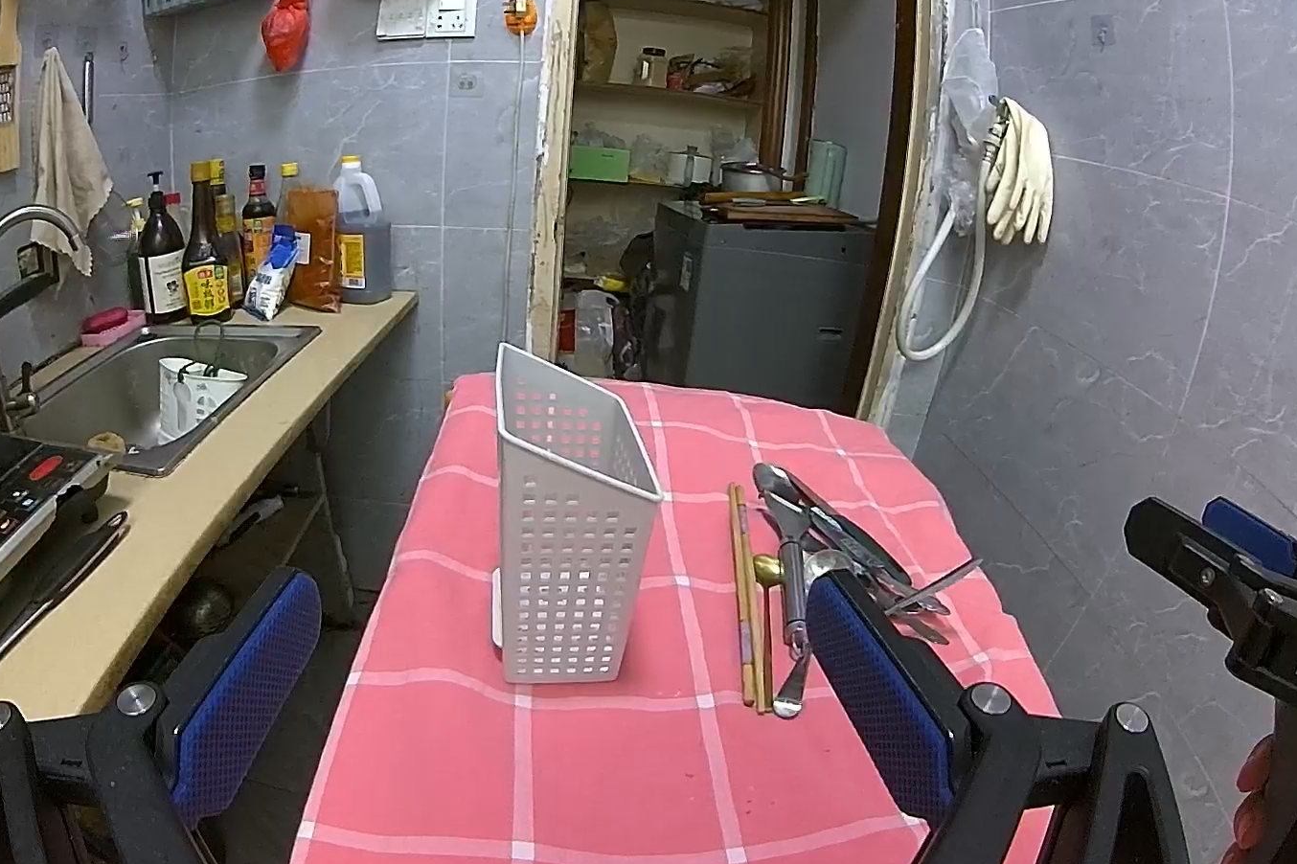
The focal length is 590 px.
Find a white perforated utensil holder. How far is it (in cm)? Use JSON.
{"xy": [574, 535], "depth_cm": 27.2}
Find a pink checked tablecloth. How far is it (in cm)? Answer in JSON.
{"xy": [574, 775], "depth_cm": 26.4}
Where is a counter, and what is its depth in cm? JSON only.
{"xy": [124, 574], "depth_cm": 34.0}
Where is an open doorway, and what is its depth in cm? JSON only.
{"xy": [737, 124], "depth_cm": 208.0}
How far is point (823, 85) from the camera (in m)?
1.666
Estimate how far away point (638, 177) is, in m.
2.099
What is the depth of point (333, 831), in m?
0.209
